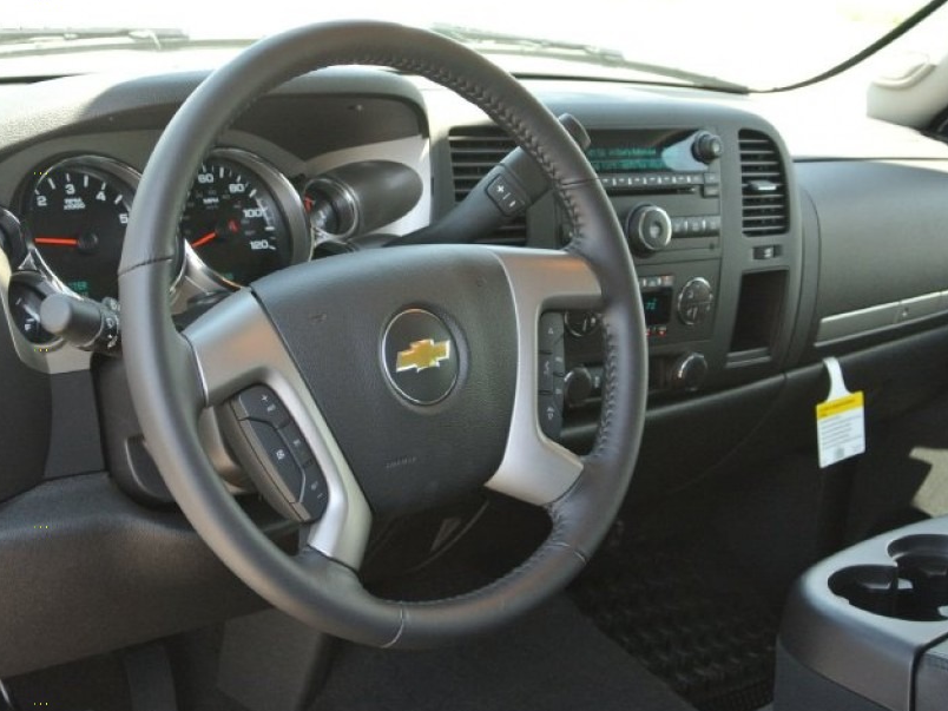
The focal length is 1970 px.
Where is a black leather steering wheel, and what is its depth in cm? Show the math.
Position in the image: (361, 366)
Endpoints: (255, 46), (496, 626)
Apparent span = √((496 - 255)² + (626 - 46)²) = 628 px
True span ≈ 40.5 cm
Distance from the camera = focal length × true span / apparent span = 1970 × 40.5 / 628 = 127.0 cm
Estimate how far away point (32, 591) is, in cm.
135.5
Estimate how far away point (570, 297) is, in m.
1.34
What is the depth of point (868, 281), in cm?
181.5
